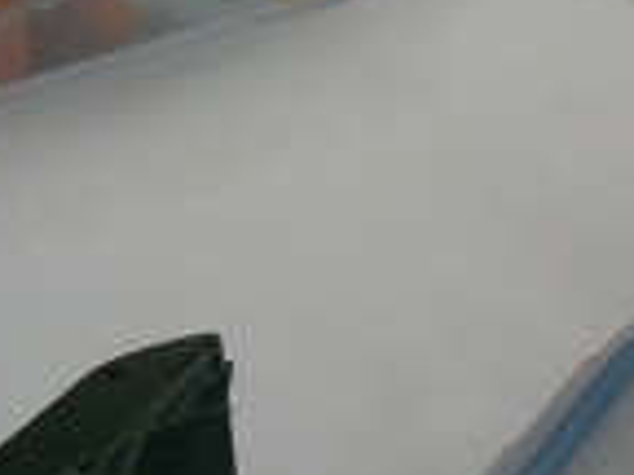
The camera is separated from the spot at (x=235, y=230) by 0.224 m.
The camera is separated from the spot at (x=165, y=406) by 0.082 m.
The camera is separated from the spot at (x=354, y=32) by 0.266 m.
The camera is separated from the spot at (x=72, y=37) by 0.266 m.
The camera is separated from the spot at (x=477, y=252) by 0.206 m.
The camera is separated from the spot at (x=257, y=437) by 0.187 m.
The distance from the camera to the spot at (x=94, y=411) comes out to 0.080 m.
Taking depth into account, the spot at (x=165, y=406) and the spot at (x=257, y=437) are 0.108 m apart.
